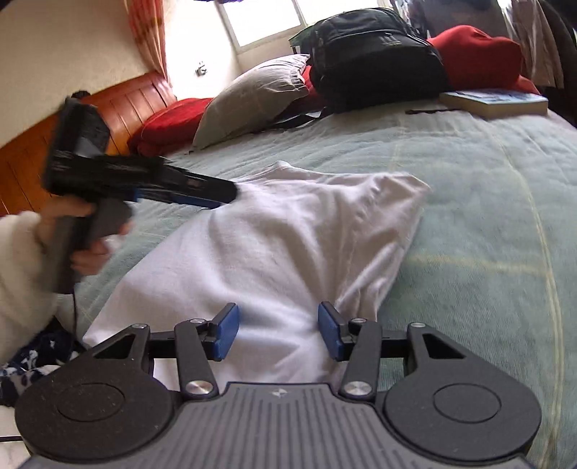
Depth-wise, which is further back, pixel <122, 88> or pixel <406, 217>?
Pixel <122, 88>
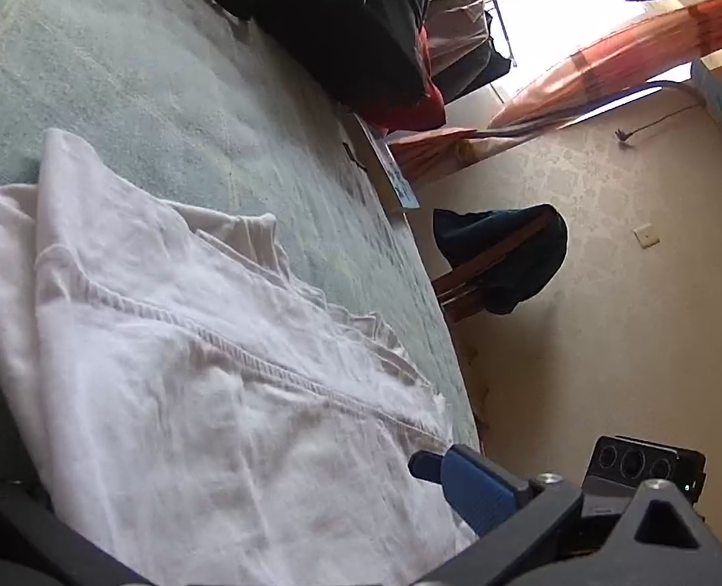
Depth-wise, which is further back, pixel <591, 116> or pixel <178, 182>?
Pixel <591, 116>
